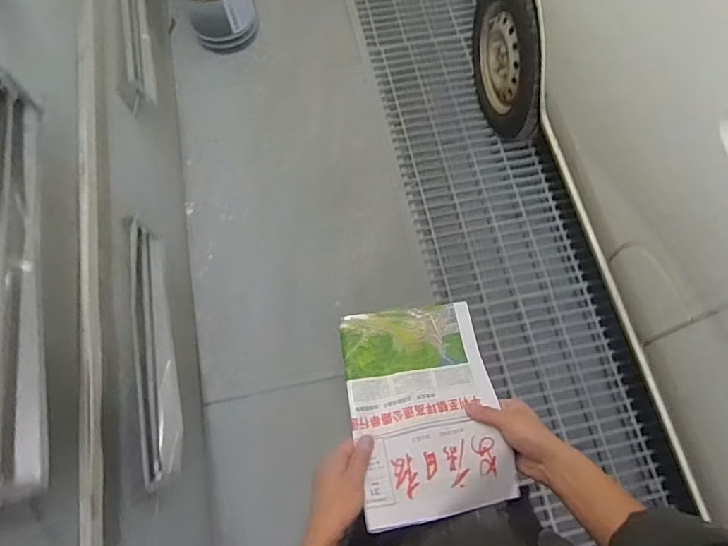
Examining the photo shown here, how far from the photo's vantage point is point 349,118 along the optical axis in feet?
6.235

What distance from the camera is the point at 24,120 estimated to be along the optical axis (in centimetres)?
82.2

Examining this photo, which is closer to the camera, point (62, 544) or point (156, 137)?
point (62, 544)

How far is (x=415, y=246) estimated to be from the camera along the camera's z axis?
1670mm

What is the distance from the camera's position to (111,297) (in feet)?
3.402

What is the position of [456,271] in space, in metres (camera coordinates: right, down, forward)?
(0.343, -0.007, 1.794)

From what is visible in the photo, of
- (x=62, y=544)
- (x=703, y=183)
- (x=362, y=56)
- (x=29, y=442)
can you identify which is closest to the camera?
(x=29, y=442)

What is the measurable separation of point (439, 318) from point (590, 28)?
81.4 centimetres

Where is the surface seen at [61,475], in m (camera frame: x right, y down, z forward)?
(-0.475, 0.319, 0.775)

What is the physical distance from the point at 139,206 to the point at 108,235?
34.1 centimetres

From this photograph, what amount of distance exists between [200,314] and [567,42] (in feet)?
4.271

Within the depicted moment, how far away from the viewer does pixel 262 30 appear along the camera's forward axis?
2048mm

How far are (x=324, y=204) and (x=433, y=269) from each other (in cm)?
45.7

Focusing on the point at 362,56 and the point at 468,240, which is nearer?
the point at 468,240

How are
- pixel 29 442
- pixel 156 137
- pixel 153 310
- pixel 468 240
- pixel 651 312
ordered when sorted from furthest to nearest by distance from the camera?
1. pixel 468 240
2. pixel 156 137
3. pixel 153 310
4. pixel 651 312
5. pixel 29 442

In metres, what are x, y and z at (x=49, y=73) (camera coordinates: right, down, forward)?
(-0.622, -0.394, 0.988)

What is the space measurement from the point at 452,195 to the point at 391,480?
1.376 meters

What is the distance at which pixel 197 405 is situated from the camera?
1483mm

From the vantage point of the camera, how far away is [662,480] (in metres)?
1.393

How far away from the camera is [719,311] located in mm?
835

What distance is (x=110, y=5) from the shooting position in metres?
1.386

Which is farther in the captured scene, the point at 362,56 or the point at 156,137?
the point at 362,56

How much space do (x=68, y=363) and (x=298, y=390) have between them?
0.788 m
